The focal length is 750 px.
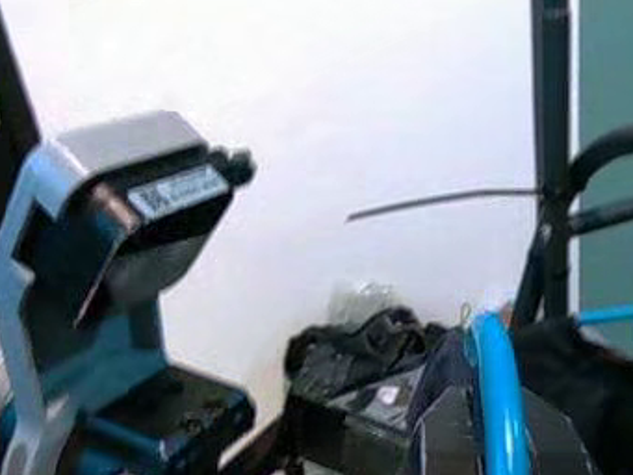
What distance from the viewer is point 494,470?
7.3 centimetres

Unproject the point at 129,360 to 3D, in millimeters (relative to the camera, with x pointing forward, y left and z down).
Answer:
(231, 55, 37)

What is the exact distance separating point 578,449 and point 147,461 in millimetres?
149

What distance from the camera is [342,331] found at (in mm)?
1231

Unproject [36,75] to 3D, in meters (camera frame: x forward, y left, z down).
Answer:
(1.094, 0.372, -0.216)

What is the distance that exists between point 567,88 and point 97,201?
378 millimetres

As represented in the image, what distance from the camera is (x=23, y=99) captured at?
3.613 ft

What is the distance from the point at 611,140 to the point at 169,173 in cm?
31.5

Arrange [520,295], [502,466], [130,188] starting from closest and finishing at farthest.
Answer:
[502,466], [130,188], [520,295]

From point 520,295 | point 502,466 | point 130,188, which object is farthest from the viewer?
point 520,295

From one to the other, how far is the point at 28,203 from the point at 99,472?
78mm

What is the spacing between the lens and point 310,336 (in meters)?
1.25

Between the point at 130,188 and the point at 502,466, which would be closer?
the point at 502,466

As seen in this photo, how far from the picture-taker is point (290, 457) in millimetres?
237

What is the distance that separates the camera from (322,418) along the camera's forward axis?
0.738ft

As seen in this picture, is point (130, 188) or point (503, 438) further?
point (130, 188)

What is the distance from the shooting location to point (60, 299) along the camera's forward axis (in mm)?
198

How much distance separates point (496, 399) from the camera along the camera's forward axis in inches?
3.10

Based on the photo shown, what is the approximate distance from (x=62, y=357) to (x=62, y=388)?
0.41 inches

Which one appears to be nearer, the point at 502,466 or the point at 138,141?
the point at 502,466

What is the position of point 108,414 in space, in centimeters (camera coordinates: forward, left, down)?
(22.1, 5.9, 5.1)

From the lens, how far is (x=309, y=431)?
231 millimetres

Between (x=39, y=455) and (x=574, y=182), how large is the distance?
0.37m
